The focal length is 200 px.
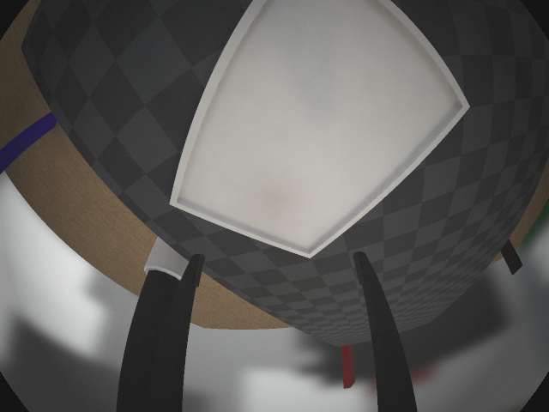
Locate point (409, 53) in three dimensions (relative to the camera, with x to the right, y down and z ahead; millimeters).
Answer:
(97, -109, 89)

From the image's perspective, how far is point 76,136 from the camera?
0.443 ft

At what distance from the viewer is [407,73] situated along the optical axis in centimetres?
10.0

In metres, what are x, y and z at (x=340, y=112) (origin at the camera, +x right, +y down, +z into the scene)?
(0.049, -0.068, 0.130)

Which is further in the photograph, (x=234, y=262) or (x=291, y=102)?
(x=234, y=262)

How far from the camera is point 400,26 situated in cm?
7.6

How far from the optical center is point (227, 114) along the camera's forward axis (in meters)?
0.134

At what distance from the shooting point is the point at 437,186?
0.172 metres

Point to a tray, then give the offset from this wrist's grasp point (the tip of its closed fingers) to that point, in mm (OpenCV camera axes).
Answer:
(313, 120), offset (26, -93, 21)

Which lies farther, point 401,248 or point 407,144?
point 401,248

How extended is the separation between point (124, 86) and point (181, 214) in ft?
0.494

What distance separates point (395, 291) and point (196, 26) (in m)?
0.549

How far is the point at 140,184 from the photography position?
0.605 ft

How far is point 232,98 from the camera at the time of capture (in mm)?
125

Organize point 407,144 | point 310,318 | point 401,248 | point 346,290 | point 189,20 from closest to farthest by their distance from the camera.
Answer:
point 189,20
point 407,144
point 401,248
point 346,290
point 310,318

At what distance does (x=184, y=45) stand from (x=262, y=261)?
0.265 m

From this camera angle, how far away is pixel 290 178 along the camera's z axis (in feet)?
0.568

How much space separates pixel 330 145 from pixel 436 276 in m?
0.448
